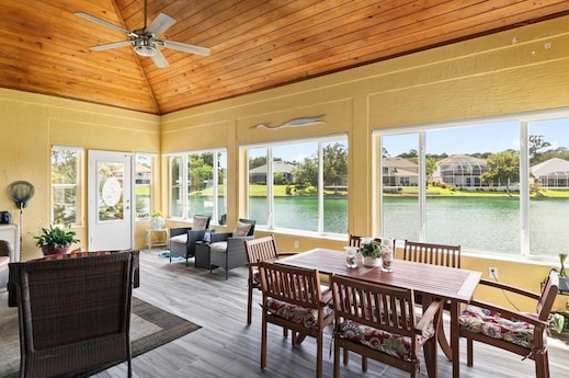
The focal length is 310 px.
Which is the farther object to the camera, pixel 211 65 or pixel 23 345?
pixel 211 65

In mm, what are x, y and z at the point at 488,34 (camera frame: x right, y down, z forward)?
(2325, -1774, 3565)

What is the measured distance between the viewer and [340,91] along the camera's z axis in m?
4.73

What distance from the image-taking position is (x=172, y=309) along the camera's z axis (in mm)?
3721

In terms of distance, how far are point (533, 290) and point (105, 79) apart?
7421mm

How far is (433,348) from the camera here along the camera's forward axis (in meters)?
2.21

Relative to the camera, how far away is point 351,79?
4.59 metres

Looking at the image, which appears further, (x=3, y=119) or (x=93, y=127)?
(x=93, y=127)

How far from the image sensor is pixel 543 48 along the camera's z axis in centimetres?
331

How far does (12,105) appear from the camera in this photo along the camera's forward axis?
5.22 meters

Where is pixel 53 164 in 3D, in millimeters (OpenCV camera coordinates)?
(-4494, -475, 5840)

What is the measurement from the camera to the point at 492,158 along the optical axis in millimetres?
3786

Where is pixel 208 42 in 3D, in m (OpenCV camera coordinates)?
(-1.24, -2.40, 4.92)

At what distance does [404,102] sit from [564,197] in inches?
79.2

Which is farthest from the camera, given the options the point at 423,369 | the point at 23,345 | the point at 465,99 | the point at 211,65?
the point at 211,65

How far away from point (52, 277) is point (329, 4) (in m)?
3.94

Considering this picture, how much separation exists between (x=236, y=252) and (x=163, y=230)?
9.63 ft

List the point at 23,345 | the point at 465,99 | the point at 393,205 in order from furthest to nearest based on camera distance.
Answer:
1. the point at 393,205
2. the point at 465,99
3. the point at 23,345

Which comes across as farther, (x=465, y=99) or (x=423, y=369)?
(x=465, y=99)

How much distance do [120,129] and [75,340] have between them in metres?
5.55

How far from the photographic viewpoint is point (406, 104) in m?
4.16

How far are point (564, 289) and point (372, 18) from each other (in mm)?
3499

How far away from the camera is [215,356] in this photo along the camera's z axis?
273 cm
